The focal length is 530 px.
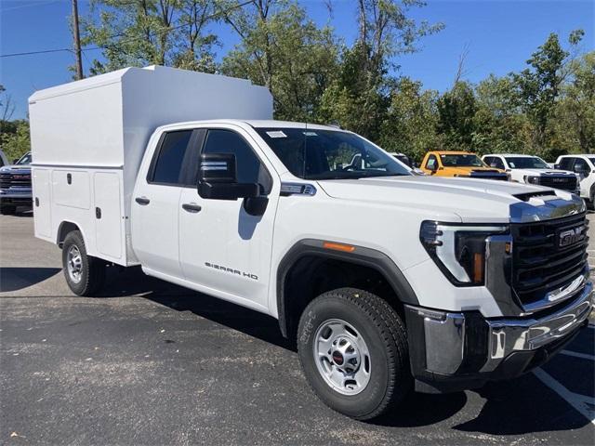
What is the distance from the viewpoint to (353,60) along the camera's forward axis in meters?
24.7

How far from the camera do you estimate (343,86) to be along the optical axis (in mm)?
24312

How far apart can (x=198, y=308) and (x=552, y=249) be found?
13.1 ft

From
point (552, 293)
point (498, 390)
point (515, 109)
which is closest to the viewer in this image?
point (552, 293)

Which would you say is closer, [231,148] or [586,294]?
[586,294]

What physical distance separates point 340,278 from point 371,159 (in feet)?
4.68

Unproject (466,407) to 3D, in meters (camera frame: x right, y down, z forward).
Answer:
(1.17, 1.28, 3.71)

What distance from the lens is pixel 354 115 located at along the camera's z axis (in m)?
23.9

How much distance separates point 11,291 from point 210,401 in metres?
4.36

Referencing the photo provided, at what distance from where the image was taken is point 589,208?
701 inches

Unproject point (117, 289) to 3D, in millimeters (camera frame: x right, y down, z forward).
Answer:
(-2329, 861, 6891)

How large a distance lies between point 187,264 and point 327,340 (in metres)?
1.70

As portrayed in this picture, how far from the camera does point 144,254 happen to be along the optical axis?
529 centimetres

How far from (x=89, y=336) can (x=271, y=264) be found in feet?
7.57

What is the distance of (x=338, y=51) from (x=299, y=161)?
27.5 metres

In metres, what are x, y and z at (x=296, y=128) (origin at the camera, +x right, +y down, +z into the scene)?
(-0.01, -0.83, 4.66)

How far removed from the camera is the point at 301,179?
3.87m

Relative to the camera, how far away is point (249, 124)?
4527mm

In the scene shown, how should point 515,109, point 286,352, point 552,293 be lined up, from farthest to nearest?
point 515,109, point 286,352, point 552,293

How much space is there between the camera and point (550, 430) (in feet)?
11.1

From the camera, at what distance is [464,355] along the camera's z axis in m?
2.87

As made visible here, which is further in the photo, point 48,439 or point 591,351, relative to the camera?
point 591,351

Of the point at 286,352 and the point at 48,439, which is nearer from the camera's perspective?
the point at 48,439
